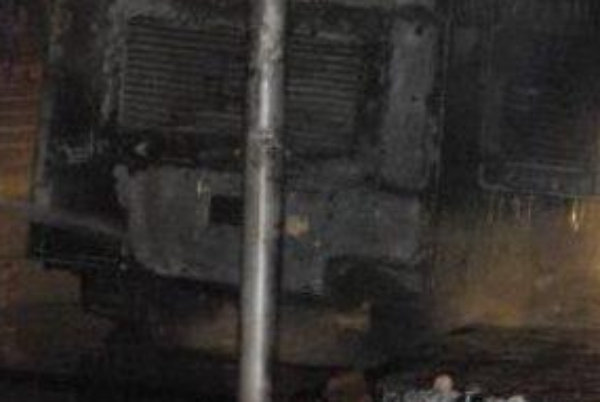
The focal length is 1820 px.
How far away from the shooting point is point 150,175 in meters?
10.4

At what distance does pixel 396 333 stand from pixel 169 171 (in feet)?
5.22

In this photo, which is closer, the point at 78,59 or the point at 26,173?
the point at 78,59

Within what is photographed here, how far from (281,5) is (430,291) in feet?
12.2

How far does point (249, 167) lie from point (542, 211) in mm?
5569

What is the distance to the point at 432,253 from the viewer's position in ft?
33.0

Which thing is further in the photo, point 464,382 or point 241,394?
point 464,382

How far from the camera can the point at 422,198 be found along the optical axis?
9929 millimetres

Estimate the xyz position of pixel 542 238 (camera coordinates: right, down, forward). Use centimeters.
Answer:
(162, 25, 1213)

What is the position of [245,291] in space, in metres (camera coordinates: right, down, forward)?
(-0.20, 0.34, 6.76)

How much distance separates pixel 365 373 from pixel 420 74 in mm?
1758

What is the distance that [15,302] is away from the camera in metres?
13.2

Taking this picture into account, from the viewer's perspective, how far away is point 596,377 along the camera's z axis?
939cm

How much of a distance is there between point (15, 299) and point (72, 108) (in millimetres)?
2979

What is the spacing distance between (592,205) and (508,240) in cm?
233

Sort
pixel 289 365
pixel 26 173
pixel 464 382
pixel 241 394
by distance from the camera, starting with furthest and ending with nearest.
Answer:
pixel 26 173 > pixel 289 365 > pixel 464 382 > pixel 241 394

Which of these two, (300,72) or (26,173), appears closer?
(300,72)

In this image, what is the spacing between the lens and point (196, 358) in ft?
35.6

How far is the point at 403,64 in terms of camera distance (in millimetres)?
9888

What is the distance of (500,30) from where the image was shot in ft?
34.2

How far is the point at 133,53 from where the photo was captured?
10.5m

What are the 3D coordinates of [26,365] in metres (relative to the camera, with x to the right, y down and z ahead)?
(-1.60, 0.96, 10.66)

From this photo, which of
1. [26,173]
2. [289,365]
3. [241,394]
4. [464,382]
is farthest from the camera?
[26,173]
